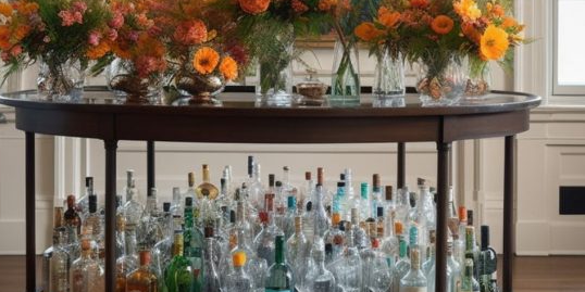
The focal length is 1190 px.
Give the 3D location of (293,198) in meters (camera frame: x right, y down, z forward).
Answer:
(0.00, 0.18, 4.12)

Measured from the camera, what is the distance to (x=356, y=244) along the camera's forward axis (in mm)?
3777

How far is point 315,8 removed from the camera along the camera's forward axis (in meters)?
3.78

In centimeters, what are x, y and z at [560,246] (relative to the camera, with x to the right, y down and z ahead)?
(143, 54, 640)

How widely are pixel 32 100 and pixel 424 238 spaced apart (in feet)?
4.47

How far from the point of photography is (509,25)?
390cm

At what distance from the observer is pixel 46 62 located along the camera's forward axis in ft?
13.0

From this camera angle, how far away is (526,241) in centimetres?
637

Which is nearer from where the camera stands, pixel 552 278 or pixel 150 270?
pixel 150 270

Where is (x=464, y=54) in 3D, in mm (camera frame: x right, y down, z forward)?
(556, -295, 3835)

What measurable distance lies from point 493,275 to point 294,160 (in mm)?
2411

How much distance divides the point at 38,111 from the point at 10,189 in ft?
8.57

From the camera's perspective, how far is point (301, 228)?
3824mm

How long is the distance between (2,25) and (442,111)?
4.97 feet

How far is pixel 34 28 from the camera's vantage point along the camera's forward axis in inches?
153

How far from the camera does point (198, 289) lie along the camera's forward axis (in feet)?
12.2

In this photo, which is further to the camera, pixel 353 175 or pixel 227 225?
pixel 353 175

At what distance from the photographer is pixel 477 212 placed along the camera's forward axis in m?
6.35

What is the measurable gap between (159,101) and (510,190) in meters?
1.28

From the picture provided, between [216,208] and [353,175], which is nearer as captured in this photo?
[216,208]

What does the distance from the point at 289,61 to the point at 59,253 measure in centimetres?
103
